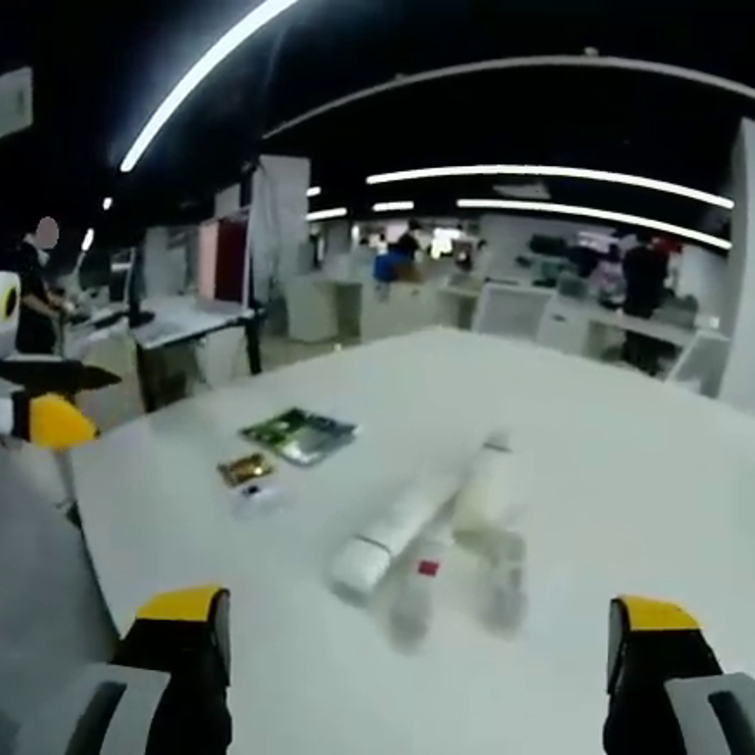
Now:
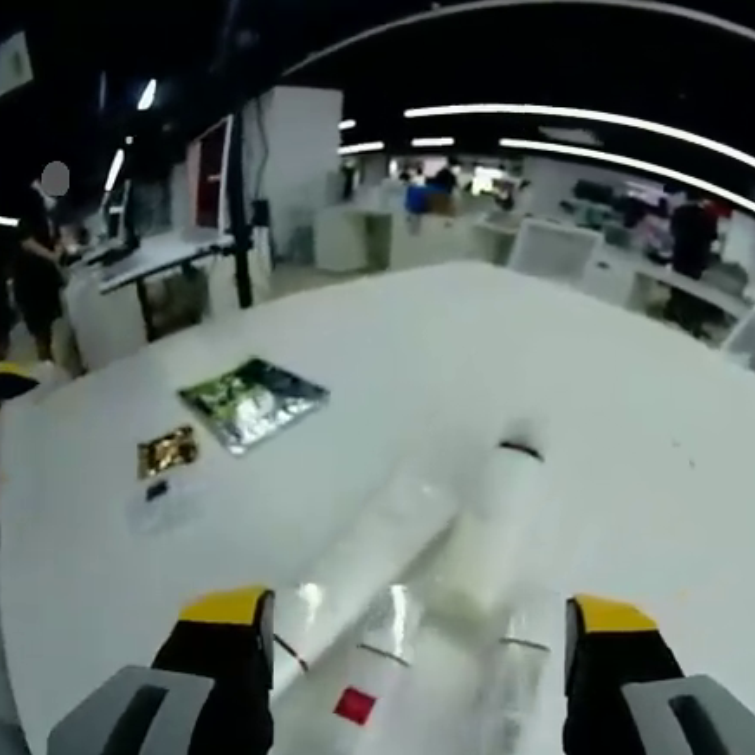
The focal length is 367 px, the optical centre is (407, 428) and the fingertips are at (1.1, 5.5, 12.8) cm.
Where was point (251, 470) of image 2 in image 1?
[316, 477]
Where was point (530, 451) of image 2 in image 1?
[504, 448]
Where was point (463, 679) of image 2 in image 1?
[479, 567]
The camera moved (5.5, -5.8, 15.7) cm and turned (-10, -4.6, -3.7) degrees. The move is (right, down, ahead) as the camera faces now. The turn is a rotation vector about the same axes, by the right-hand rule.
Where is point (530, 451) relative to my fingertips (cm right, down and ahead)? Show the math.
Same point in image 1: (504, 448)
Lens distortion: small
With the camera's turn undone = (504, 448) rotated by (10, 4.6, 3.7) degrees = (537, 391)
Shift in y = 391 - 451 = -60 px
Pixels from centre = 391 - 428 = -37 px
Depth = (focal length × move down - pixels from centre × move ahead) / shift = (367 × (-5.8) - (-37) × 15.7) / (-60) = (-2128.6 - (-580.9)) / (-60) = -1547.7 / (-60) = 25.8 cm
Right of the camera ≈ 9.0 cm
Down from the camera ≈ 1.7 cm
Offset = (right, down, depth) - fingertips = (9.0, 1.7, 25.8) - (1.1, 5.5, 12.8) = (7.9, -3.8, 13.0) cm
Between the fingers? no
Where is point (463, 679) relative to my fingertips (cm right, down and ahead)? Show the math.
Same point in image 1: (479, 567)
Lens distortion: too large to triangulate
Depth by eye ≈ 16.2 cm
Right of the camera ≈ 3.0 cm
Down from the camera ≈ 13.5 cm
Offset = (right, down, depth) - fingertips = (3.0, 13.5, 16.2) - (1.1, 5.5, 12.8) = (1.9, 8.0, 3.4) cm
Between the fingers? no
